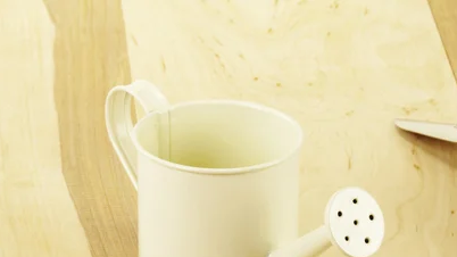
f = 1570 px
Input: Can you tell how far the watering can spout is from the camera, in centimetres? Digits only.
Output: 84.6
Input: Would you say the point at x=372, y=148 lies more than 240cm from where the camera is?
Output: no
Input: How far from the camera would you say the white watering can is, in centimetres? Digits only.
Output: 87.7
